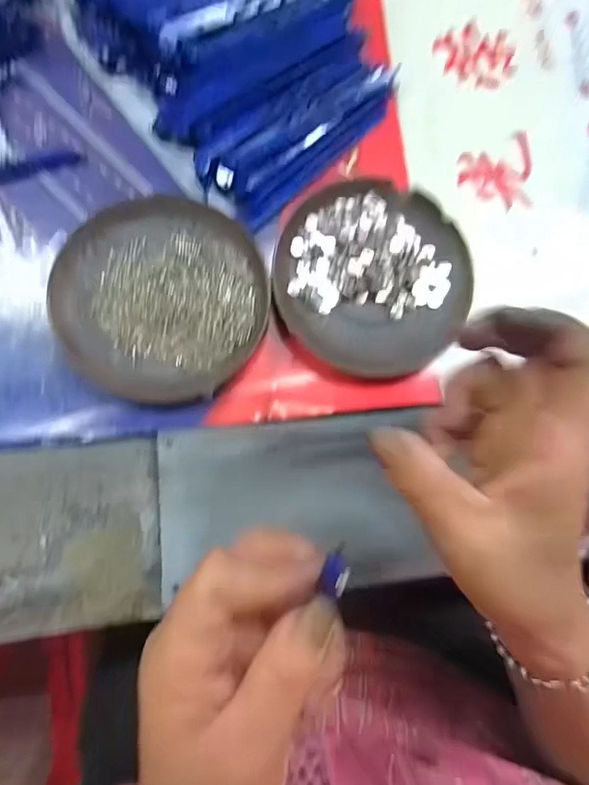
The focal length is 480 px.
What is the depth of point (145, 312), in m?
0.266
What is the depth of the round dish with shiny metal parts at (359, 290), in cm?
28.1
